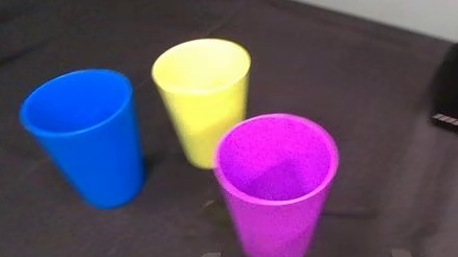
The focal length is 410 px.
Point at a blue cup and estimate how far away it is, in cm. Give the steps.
Pixel: (81, 114)
Endpoints: (55, 78), (142, 182)
Apparent span = sqrt((142 - 55)^2 + (182 - 78)^2) = 136 px
Physical span: about 9.1 cm
Distance = focal length * physical span / apparent span = 410 * 9.1 / 136 = 27.4 cm
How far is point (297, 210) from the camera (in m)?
0.202
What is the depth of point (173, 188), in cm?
30.4
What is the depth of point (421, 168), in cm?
31.9
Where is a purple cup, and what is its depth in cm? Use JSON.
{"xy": [276, 164], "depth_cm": 26.1}
